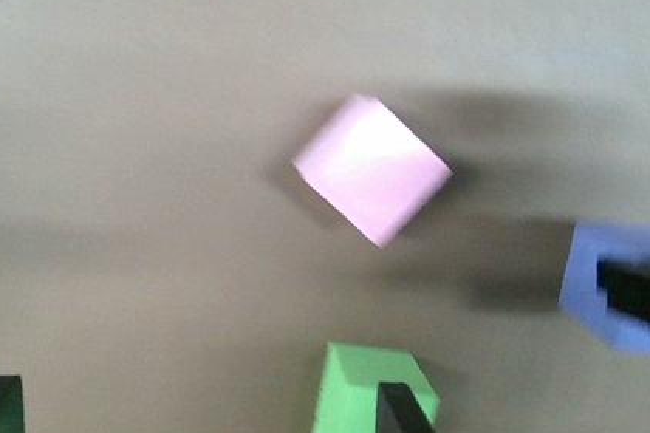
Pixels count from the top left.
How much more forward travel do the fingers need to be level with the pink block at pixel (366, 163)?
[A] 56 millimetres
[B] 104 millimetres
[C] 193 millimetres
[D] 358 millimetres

C

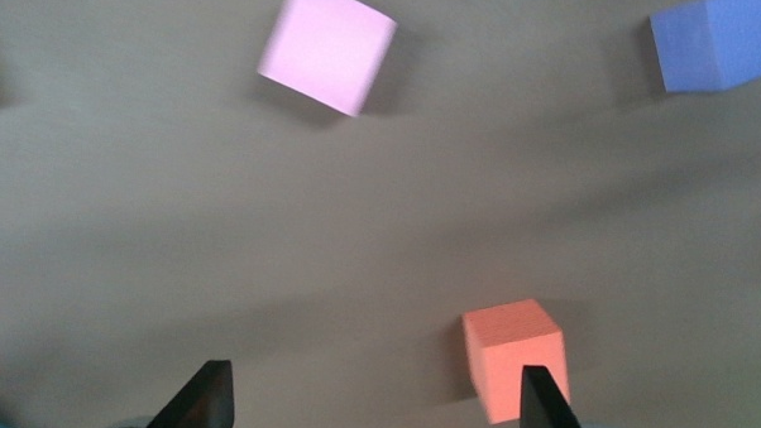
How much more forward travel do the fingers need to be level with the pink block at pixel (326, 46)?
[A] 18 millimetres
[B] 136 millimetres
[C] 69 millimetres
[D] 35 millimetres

B

